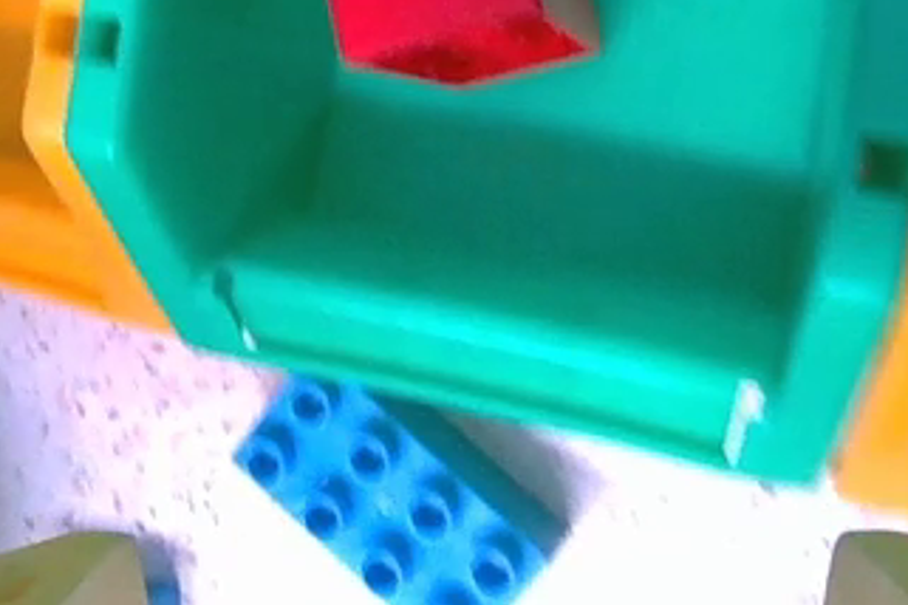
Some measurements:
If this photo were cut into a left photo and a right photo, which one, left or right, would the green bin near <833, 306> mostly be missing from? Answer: left
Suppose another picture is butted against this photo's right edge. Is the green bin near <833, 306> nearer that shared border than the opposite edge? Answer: yes
